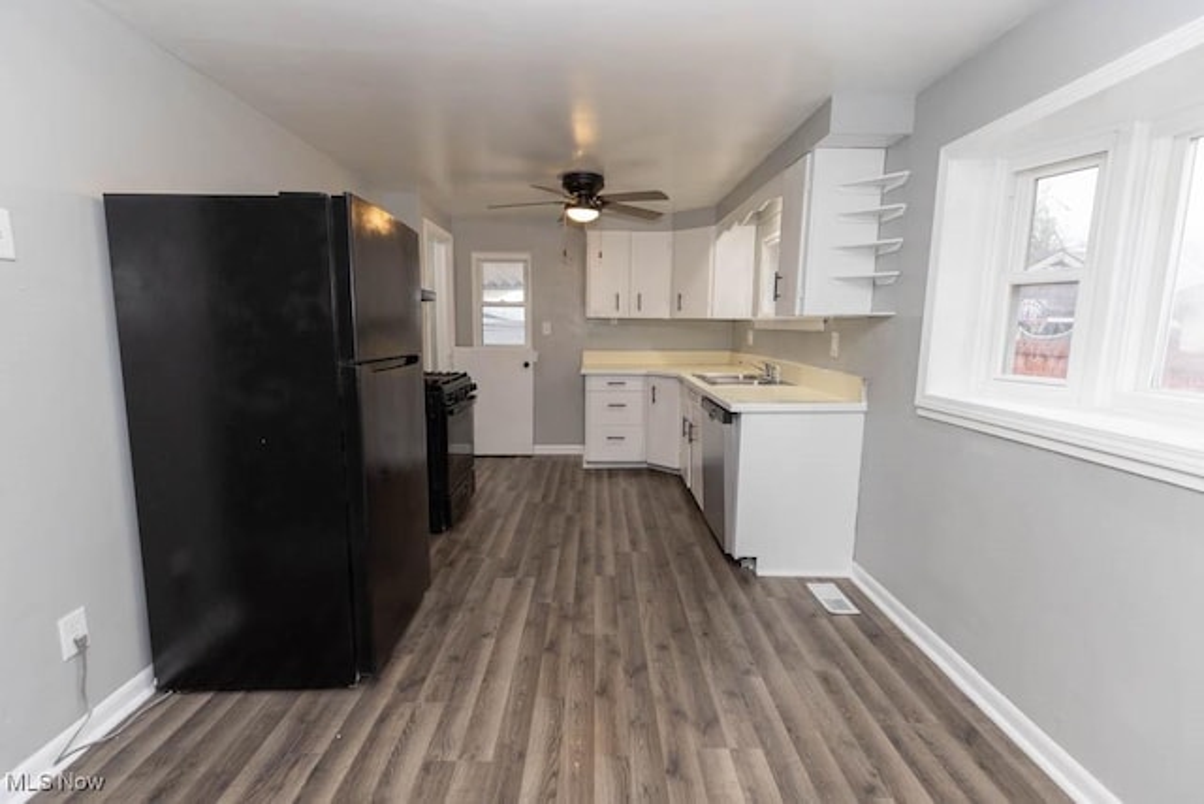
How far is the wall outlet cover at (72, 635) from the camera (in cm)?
156.1
